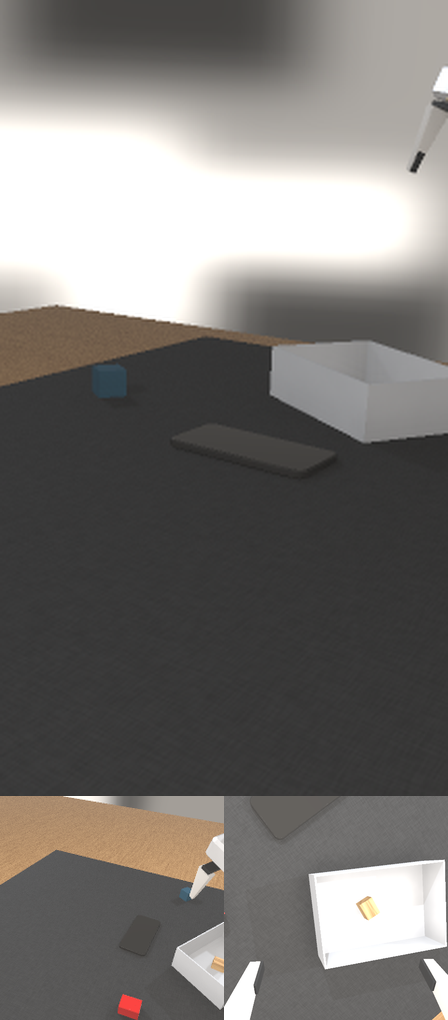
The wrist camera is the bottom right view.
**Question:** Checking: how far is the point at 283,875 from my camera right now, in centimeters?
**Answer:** 39.2

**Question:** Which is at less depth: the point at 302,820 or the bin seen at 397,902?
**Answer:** point at 302,820

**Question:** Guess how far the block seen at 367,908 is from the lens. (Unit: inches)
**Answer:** 16.1

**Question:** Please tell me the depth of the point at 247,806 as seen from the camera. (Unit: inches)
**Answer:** 14.4

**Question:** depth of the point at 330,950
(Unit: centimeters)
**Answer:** 42.7

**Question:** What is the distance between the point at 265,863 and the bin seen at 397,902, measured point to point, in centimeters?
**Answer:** 23.1

